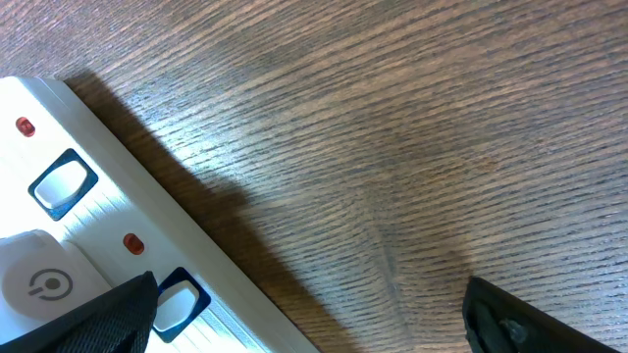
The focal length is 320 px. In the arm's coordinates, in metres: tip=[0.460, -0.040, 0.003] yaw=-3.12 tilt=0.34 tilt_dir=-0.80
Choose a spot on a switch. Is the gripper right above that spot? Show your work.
Switch: pixel (63, 183)
Where the gripper would land: (321, 268)
Gap right in the picture ~ -0.084 m
Gap up in the picture ~ 0.030 m
Picture right, in the arm's axes = (cos(yaw), sin(yaw)) = (cos(-3.12), sin(-3.12)) = (-1.000, -0.022)
Picture up, in the arm's axes = (-sin(yaw), cos(yaw)) = (0.022, -1.000)
Move = gap right * picture right + gap up * picture up = -0.084 * (-1.000, -0.022) + 0.030 * (0.022, -1.000) = (0.085, -0.028) m
New position = tip + move = (0.460, -0.040) + (0.085, -0.028) = (0.545, -0.068) m
Length of the move = sqrt(0.085**2 + (-0.028)**2) = 0.089 m
Lined up (within 0.02 m)? 0.089 >= 0.02, so no
